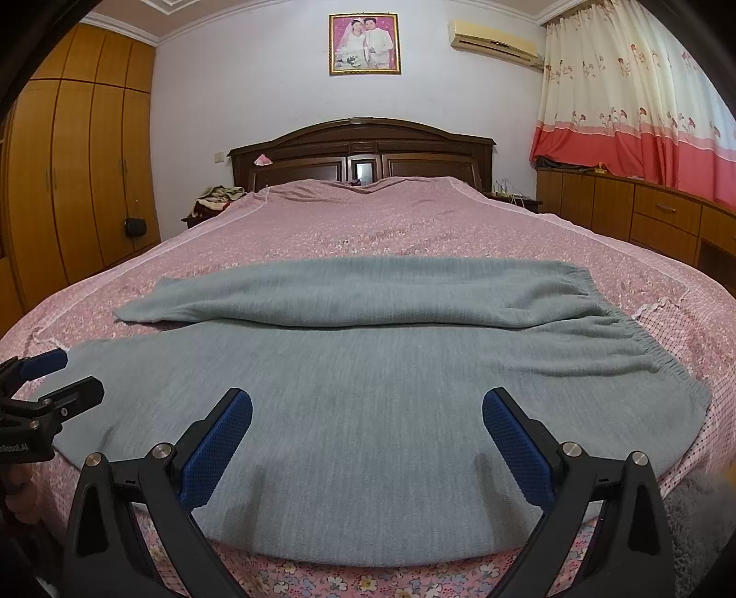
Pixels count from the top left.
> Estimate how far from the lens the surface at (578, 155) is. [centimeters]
Close to 136.5 cm.
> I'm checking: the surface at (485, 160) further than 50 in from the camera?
yep
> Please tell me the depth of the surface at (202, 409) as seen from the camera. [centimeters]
15.3 cm, roughly.
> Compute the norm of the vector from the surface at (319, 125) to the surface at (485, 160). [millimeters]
1249 mm
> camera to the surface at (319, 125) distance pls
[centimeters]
The depth is 172.8 cm.
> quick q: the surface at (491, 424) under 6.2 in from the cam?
yep
